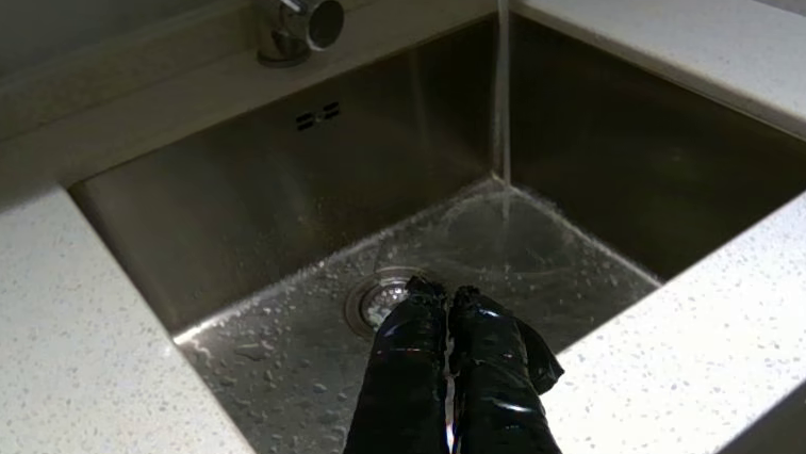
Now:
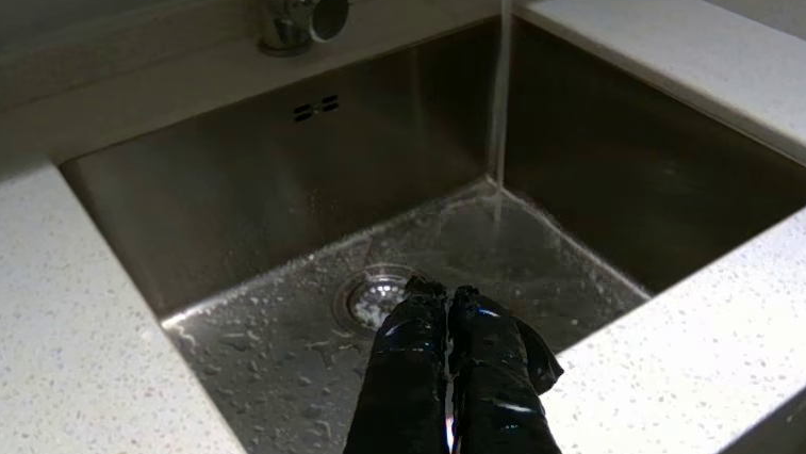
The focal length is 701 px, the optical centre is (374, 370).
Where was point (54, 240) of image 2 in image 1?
[66, 261]
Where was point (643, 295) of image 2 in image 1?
[655, 283]
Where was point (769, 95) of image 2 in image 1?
[772, 75]
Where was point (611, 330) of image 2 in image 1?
[620, 321]
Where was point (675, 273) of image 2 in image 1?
[685, 260]
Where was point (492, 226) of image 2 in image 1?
[501, 223]
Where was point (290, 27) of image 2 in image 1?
[287, 38]
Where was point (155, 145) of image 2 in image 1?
[161, 162]
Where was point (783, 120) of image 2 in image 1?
[787, 100]
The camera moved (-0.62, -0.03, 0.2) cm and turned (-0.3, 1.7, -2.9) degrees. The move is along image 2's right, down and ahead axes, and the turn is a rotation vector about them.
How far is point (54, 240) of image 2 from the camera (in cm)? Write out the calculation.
In image 1: (66, 261)
Lens distortion: small
Without the rotation = (66, 261) rotated by (0.3, -1.7, 2.9) degrees = (47, 240)
Shift in x = 47 - 54 = -7 px, too small to triangulate
Depth: about 48.1 cm
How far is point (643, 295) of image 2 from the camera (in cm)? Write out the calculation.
In image 1: (655, 283)
Lens distortion: small
Without the rotation = (655, 283) rotated by (0.3, -1.7, 2.9) degrees = (635, 294)
Shift in x = 635 - 643 = -8 px, too small to triangulate
Depth: about 73.9 cm
